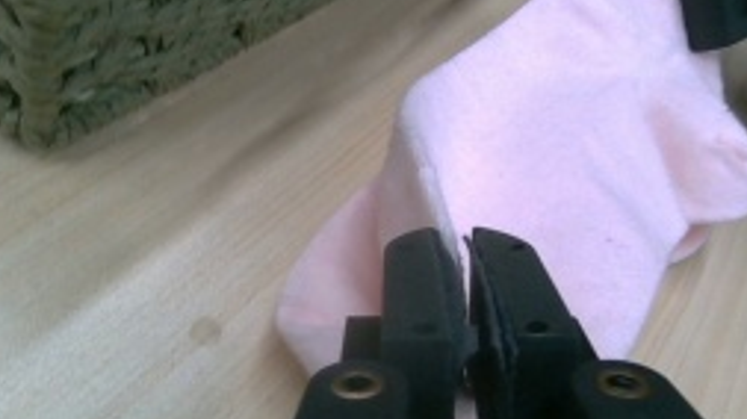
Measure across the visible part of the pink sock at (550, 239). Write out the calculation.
Real size ≈ 8.1 cm
Endpoints: (403, 107), (642, 322)
Size in pixels = sqrt((642 - 403)^2 + (322 - 107)^2) = 321 px
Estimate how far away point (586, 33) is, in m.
0.200
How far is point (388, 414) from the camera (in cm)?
6.7
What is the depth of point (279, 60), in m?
0.173
